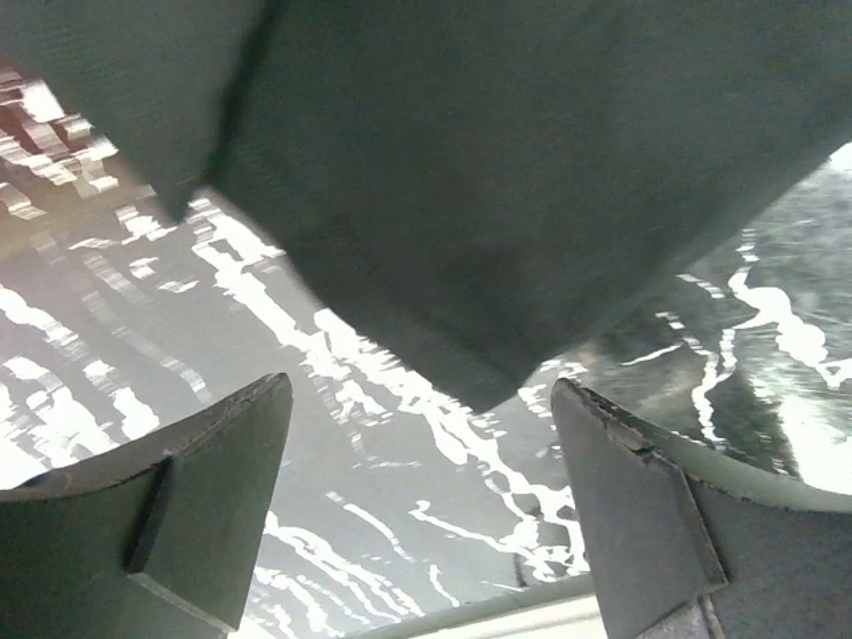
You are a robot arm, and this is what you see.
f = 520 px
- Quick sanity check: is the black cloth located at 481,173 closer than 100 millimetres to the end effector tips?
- Yes.
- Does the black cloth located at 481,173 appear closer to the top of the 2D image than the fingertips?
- Yes.
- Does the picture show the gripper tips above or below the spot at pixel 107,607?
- Above.
